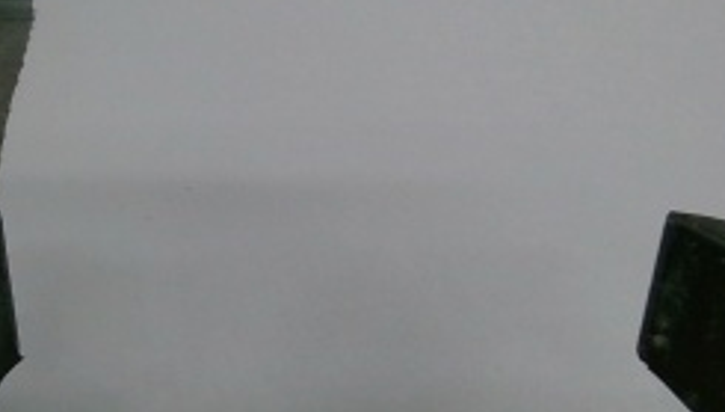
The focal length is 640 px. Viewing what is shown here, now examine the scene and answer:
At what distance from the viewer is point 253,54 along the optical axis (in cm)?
21.6

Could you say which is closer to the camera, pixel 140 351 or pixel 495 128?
pixel 140 351

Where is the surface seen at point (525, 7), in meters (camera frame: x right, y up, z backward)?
(0.060, 0.074, -0.255)

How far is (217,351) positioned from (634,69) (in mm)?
176

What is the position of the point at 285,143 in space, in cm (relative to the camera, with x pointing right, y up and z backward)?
(-2.4, 1.9, -19.5)

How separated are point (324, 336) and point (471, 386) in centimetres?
3.7

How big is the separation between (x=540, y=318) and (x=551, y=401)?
0.022 metres

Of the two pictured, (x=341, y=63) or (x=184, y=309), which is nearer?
(x=184, y=309)

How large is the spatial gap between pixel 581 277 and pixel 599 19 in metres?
0.119

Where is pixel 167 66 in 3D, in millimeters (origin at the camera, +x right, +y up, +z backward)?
(-65, 46, -206)

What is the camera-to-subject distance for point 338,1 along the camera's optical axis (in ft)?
0.790

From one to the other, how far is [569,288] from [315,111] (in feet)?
0.297

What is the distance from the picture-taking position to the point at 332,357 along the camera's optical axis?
0.517ft

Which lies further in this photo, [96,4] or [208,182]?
[96,4]

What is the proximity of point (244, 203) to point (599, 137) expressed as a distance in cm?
11.5

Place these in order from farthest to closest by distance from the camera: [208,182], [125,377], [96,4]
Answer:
[96,4], [208,182], [125,377]

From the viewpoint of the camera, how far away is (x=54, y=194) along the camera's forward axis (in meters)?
0.170

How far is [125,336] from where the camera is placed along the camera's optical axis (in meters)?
0.151

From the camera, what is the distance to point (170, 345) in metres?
0.152

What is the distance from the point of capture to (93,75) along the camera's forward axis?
0.199 meters

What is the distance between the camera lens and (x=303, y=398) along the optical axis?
15.0 cm

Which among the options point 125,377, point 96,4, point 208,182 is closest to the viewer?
point 125,377

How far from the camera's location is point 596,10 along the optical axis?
10.26 inches
